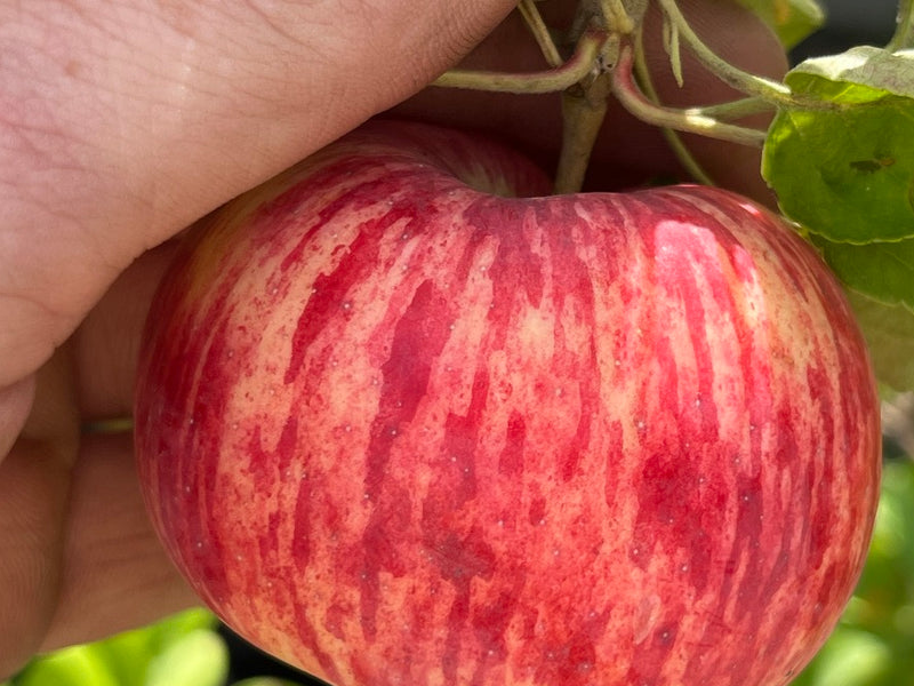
Prompt: depth of the apple @ column 513, row 443
Response: 0.189 meters

Prompt: Report the depth value at point column 777, row 377.
Response: 0.195 meters

Prompt: Work out how far point column 522, row 654 is from the camera's viewpoint.
Response: 0.194 meters

Prompt: What depth does the camera see point column 113, row 231 at?
Response: 0.207 meters

Prompt: Tell me how far it is between the apple @ column 513, row 443 and point column 777, row 377.
Response: 0.029 meters

